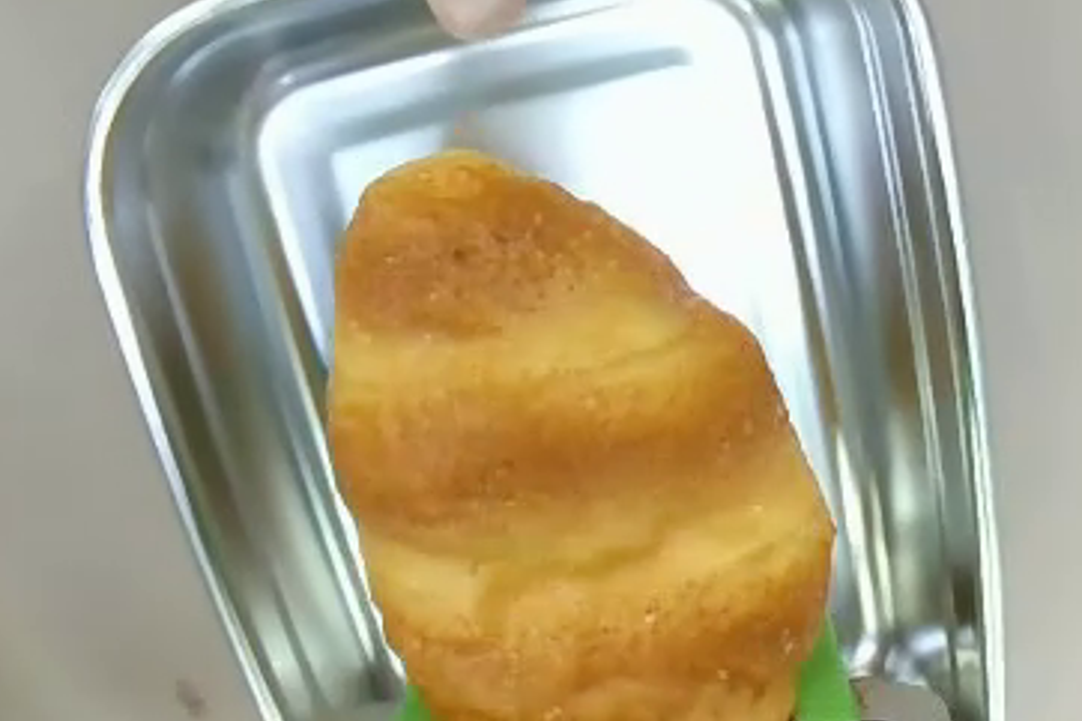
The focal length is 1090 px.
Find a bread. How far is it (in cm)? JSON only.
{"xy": [587, 504], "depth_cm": 10.2}
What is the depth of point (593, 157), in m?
0.20
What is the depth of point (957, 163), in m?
0.21
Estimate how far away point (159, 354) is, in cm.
16.2
